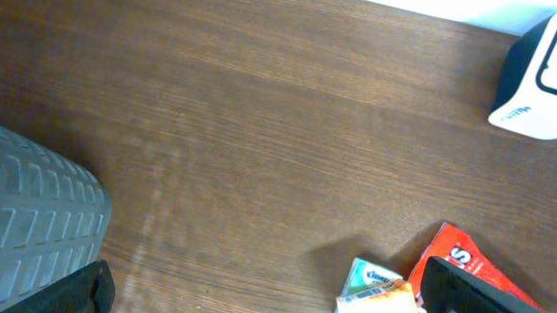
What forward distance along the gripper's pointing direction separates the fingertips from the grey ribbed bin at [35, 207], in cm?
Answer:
11.8 cm
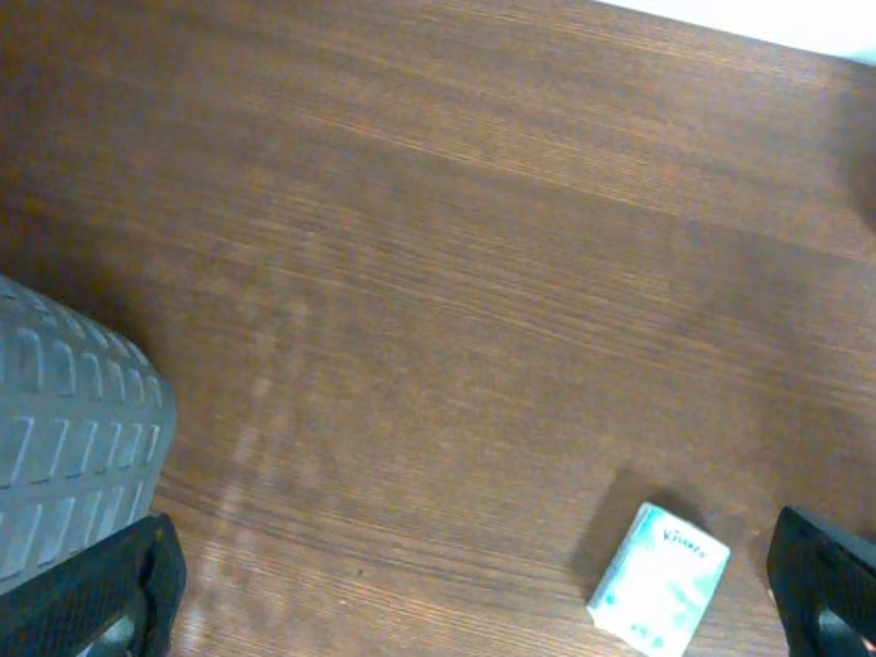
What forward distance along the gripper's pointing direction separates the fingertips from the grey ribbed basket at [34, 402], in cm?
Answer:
11.8 cm
